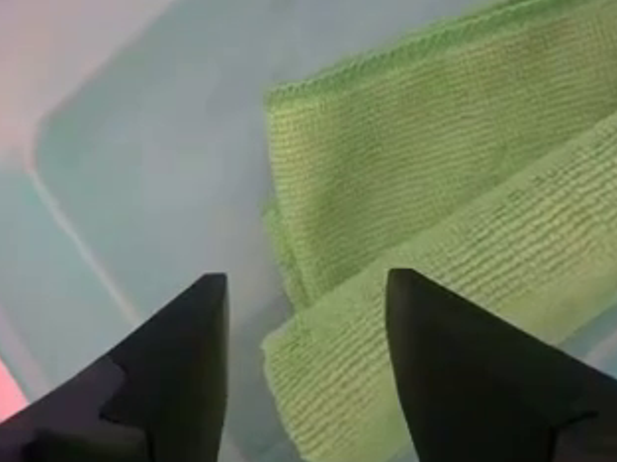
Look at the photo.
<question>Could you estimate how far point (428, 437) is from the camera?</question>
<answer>Approximately 3.6 inches.</answer>
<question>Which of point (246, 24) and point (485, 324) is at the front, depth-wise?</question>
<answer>Point (485, 324) is closest.</answer>
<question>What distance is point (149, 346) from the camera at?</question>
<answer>3.0 inches or so.</answer>
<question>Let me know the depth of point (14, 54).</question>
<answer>Somewhere near 8.5 inches.</answer>
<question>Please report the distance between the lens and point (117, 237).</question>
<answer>Approximately 8.2 inches.</answer>
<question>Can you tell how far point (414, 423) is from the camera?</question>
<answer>Estimated at 3.8 inches.</answer>
